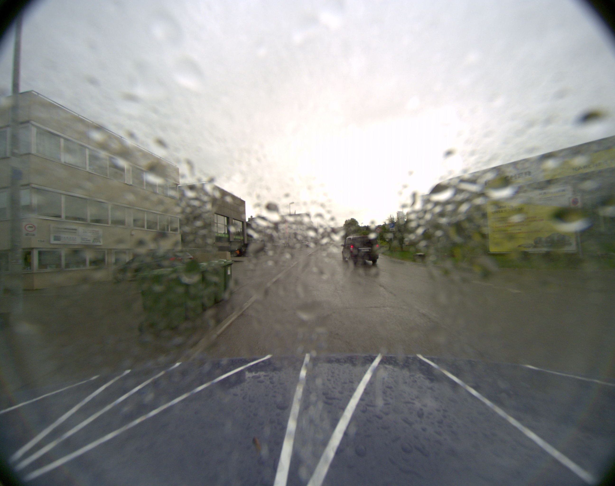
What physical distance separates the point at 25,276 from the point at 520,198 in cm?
2738

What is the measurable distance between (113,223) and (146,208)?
2374mm

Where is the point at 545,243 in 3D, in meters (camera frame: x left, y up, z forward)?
(-13.58, 0.14, 12.37)

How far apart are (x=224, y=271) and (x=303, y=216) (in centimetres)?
7358

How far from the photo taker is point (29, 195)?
35.9 ft

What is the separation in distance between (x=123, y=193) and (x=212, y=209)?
10838 millimetres

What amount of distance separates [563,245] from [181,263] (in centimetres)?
2044

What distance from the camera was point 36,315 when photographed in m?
5.66

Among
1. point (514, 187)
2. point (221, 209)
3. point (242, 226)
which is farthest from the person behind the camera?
point (242, 226)

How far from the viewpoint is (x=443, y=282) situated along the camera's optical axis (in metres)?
8.24

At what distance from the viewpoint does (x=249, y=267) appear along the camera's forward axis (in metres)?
14.5

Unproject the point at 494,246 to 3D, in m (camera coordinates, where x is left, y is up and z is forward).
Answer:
(-12.04, -0.10, 14.03)

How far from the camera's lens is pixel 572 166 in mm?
18413

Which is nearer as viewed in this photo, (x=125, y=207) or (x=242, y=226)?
(x=125, y=207)

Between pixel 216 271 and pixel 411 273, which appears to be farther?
pixel 411 273

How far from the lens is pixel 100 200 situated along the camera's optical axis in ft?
45.9

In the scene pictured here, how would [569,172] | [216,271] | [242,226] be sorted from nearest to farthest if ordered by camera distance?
[216,271]
[569,172]
[242,226]

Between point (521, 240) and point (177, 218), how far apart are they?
26.5m

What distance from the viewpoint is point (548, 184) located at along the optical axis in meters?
19.7

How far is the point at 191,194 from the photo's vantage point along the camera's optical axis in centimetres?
2624

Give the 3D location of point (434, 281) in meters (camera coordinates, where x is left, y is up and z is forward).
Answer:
(-4.84, -1.38, 8.29)

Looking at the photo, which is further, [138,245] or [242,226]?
[242,226]

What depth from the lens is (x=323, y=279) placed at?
941 cm
